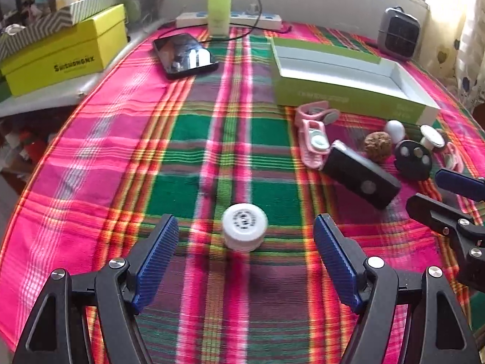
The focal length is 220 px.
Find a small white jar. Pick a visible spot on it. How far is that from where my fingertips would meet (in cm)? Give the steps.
Where the fingertips would meet: at (245, 217), depth ≈ 13.1 cm
Small white jar: at (243, 232), depth ≈ 12.4 cm
Ahead = object depth − fingertip depth = 12.4 − 13.1 = -0.7 cm
Right of the fingertips ≈ -0.1 cm
Down from the fingertips ≈ 0.8 cm
Distance = √(ahead² + right² + down²) = √((-0.7)² + (-0.1)² + 0.8²) = 1.1 cm
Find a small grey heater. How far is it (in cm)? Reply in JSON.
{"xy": [399, 33], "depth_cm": 40.5}
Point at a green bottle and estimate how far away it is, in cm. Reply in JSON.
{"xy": [219, 0], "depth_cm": 34.5}
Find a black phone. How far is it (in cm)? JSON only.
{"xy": [183, 55], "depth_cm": 30.6}
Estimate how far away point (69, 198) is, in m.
0.146
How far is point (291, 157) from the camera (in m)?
0.191
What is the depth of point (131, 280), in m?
0.064
